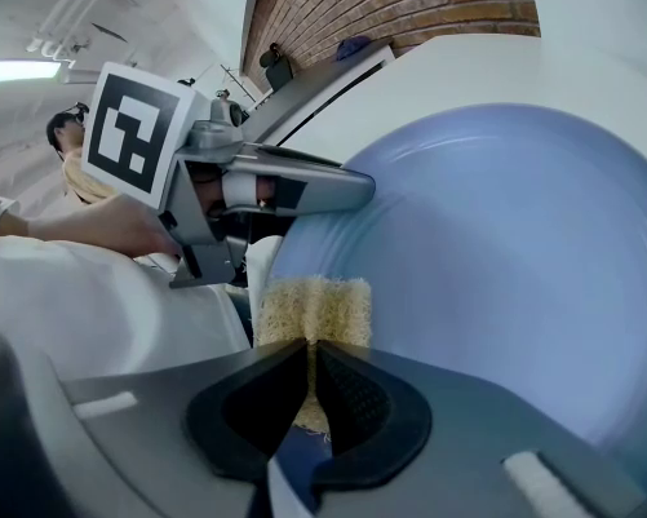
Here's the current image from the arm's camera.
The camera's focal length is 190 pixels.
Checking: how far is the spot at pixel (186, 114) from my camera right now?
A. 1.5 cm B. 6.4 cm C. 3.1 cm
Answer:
B.
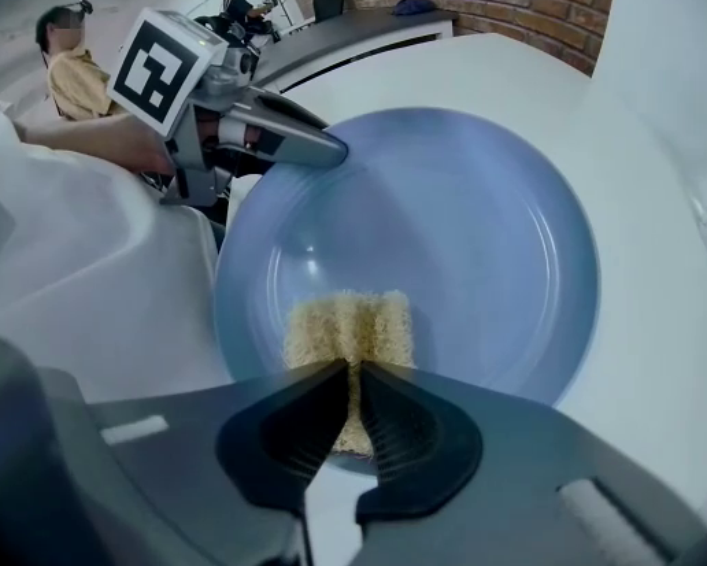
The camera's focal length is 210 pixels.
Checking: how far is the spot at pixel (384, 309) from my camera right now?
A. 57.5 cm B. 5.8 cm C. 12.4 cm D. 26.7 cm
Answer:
C.
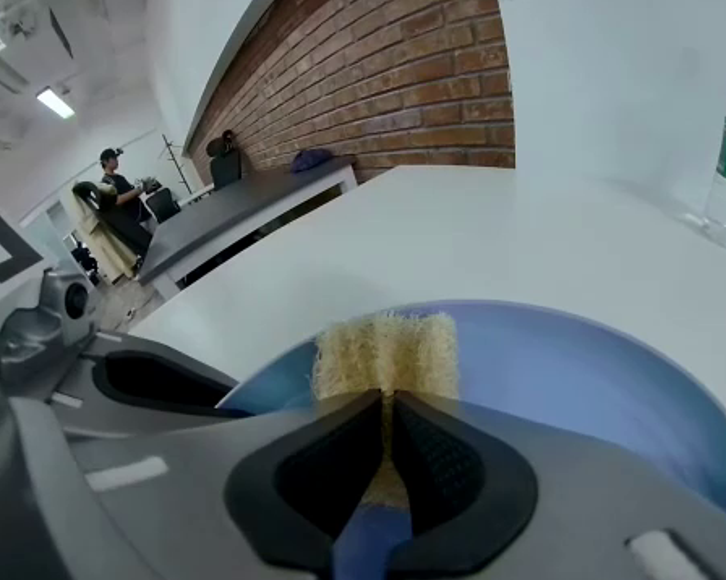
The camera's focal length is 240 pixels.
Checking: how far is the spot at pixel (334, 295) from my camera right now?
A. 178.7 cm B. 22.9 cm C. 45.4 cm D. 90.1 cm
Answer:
B.
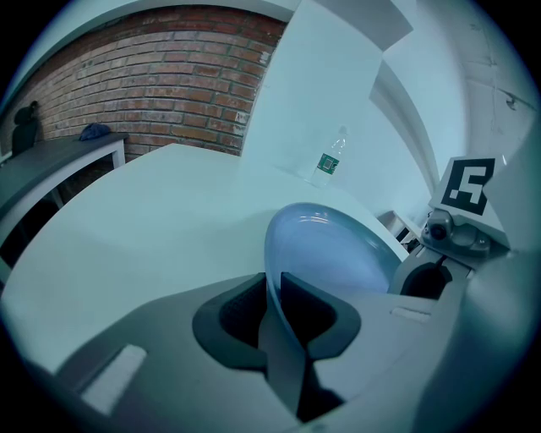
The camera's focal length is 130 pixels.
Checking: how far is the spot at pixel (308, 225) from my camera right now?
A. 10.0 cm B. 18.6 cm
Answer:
B.
